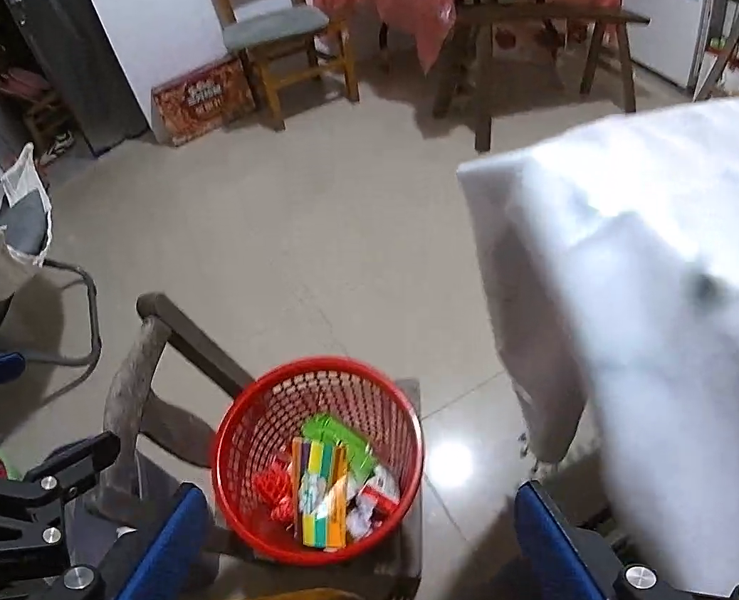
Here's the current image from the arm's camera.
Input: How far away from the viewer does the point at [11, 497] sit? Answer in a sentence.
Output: That's 10.8 cm.
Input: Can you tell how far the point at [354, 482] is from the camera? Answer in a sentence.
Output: The point at [354, 482] sits about 40.9 cm away.
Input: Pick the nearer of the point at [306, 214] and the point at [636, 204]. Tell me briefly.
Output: the point at [636, 204]
